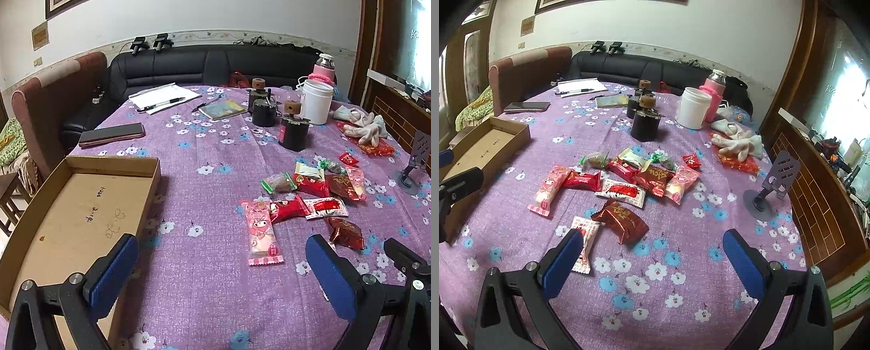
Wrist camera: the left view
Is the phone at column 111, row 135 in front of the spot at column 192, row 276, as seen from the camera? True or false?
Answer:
false
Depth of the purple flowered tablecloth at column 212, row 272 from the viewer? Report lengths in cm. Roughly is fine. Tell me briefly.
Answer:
21 cm from the camera.
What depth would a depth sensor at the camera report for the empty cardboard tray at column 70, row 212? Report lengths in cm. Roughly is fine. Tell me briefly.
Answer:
The empty cardboard tray at column 70, row 212 sits about 26 cm away.
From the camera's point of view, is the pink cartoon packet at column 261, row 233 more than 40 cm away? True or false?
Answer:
false
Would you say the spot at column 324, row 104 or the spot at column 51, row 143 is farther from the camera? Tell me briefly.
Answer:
The farther one is the spot at column 51, row 143.
